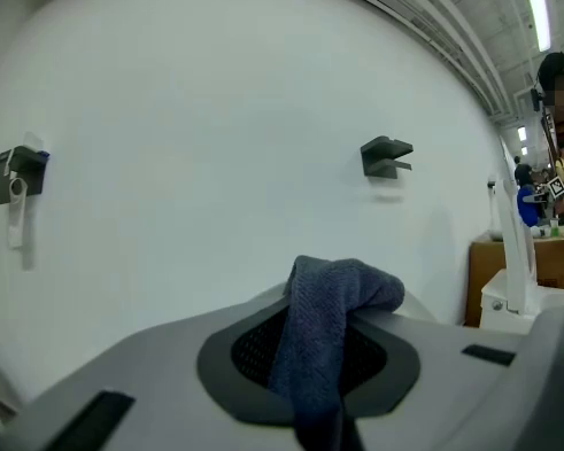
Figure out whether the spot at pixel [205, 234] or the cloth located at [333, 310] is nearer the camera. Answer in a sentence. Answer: That's the cloth located at [333, 310].
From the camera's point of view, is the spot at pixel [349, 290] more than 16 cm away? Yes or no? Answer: no
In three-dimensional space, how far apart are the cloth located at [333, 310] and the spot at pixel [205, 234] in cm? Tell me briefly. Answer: Somewhere around 34.1 cm.
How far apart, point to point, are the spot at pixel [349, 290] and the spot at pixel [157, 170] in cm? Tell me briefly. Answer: Around 42.6 cm, point to point.
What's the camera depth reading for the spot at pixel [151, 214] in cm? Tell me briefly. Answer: Maybe 32.9 cm.
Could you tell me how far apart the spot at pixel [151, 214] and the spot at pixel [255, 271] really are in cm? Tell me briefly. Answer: roughly 25.7 cm
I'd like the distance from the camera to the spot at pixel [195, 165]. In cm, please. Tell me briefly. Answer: 35.8 cm.
